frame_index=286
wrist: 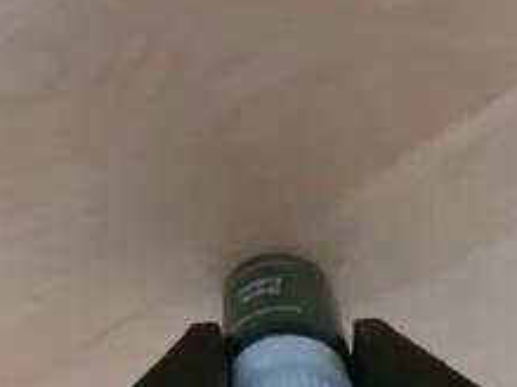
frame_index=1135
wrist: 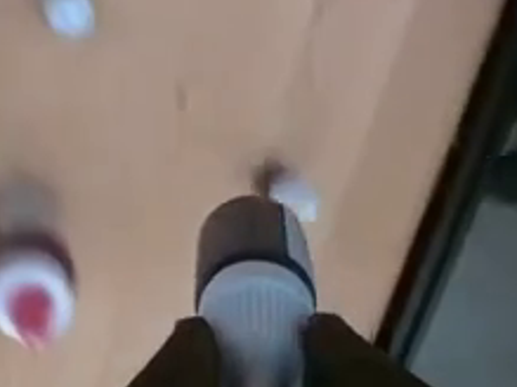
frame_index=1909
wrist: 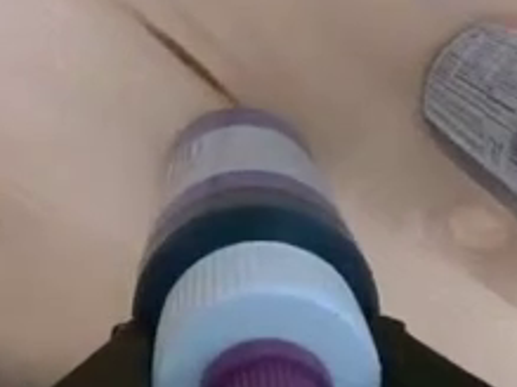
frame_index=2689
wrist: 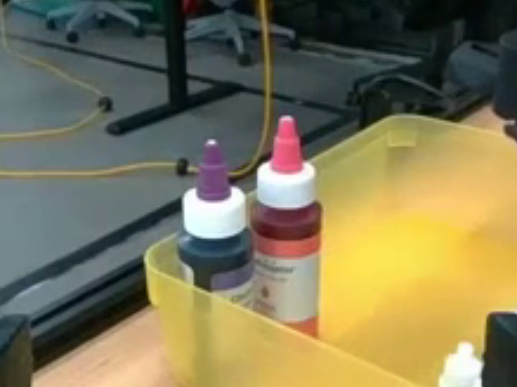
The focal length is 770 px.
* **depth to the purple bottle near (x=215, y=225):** 0.334 meters.
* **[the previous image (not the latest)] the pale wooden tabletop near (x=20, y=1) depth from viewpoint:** 0.165 meters.
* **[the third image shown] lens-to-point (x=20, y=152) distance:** 0.174 meters.
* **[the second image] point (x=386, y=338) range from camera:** 0.421 meters.
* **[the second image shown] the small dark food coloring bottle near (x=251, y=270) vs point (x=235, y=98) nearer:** The small dark food coloring bottle near (x=251, y=270).
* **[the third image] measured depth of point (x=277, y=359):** 0.086 meters.
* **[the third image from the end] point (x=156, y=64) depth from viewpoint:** 0.337 meters.
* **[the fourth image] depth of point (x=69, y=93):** 3.536 meters.
